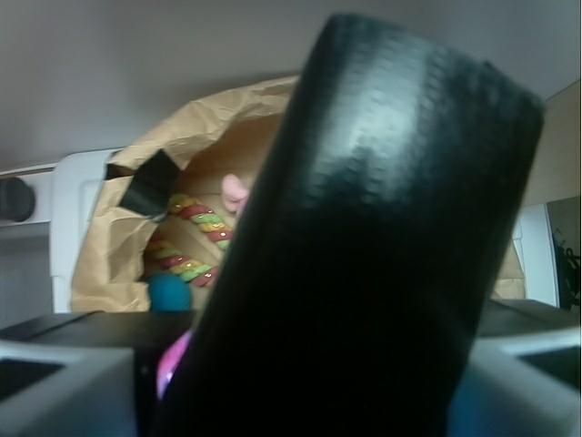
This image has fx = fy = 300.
How far away from the viewer does the spot at pixel (68, 190) sit? approx. 25.7 cm
Which has the larger distance to the camera, the spot at pixel (175, 17) or the spot at pixel (21, 243)? the spot at pixel (21, 243)
what depth is the blue ball at (170, 293) at approx. 22.2 cm
i need the depth for the spot at pixel (103, 202) approx. 14.8 cm
Who is nearer to the camera, the spot at pixel (137, 174) or the spot at pixel (78, 215)? the spot at pixel (137, 174)
